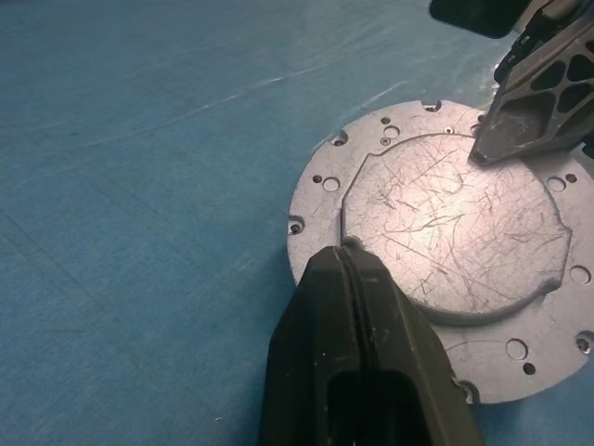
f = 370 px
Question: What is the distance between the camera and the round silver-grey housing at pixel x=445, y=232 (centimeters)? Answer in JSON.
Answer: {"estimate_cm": 10}

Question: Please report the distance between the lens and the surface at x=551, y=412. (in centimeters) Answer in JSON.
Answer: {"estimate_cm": 11}

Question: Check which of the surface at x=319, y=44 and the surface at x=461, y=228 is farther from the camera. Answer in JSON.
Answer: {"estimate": "surface at x=319, y=44"}

